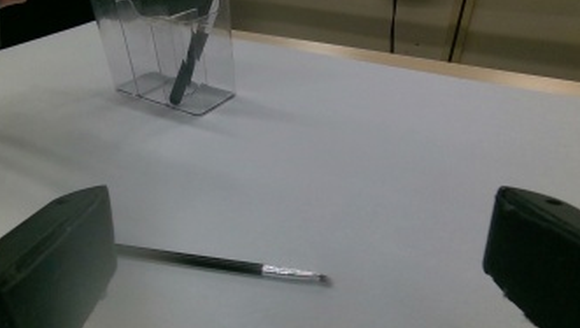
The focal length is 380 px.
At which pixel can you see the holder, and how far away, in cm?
(156, 42), 32.6 cm

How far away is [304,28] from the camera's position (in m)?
1.64

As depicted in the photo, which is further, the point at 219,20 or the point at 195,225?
the point at 219,20

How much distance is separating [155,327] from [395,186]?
17.4 cm

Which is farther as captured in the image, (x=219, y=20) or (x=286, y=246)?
(x=219, y=20)

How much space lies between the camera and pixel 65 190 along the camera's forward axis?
26.0 centimetres

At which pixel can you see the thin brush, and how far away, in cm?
(218, 263), 20.8 cm

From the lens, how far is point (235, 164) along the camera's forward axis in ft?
0.94

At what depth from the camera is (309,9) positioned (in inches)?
62.36

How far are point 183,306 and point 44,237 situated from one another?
140 millimetres

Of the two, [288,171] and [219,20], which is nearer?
[288,171]

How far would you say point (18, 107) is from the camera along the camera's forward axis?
0.37 meters

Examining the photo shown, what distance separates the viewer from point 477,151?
0.30m

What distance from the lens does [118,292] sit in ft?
0.63

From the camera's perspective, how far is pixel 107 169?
28.2 cm

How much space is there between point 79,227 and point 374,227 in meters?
0.19

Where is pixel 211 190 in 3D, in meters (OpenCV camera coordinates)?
(-0.055, 0.018, 0.262)

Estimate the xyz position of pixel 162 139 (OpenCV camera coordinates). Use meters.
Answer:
(-0.109, -0.021, 0.319)

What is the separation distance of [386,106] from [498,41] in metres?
1.24
